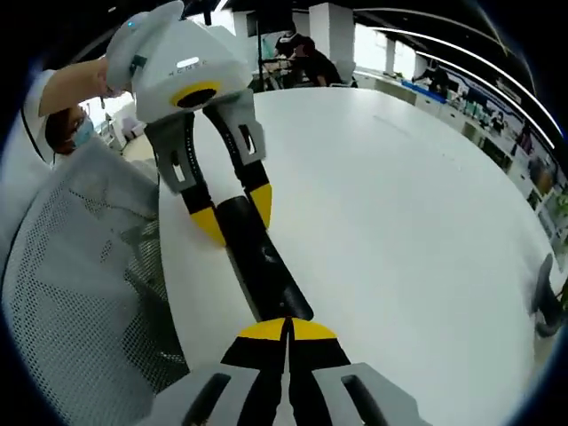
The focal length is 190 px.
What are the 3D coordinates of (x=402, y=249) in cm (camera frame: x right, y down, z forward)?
(12.5, 2.4, 17.2)

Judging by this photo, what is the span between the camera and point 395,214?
0.664ft

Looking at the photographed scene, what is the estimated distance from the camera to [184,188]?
0.140 m

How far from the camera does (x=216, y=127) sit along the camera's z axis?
0.452 feet

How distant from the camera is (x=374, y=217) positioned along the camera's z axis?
200mm

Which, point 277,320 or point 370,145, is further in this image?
point 370,145

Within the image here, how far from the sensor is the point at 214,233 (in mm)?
168

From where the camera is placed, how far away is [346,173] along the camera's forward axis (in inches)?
9.88

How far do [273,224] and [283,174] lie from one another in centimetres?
8.9

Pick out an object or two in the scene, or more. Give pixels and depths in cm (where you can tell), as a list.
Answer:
- remote (266, 271): 15.1 cm
- chair (80, 266)

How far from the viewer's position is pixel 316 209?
20.9 centimetres

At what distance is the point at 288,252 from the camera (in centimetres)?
17.7

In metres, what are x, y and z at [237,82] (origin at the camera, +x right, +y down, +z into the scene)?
(-0.028, -0.085, 0.083)

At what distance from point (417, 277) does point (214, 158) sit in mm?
337

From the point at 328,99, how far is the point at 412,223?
559 mm

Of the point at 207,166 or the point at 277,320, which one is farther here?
the point at 207,166

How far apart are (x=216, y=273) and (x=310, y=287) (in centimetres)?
8.7

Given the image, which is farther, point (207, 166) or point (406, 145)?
point (406, 145)
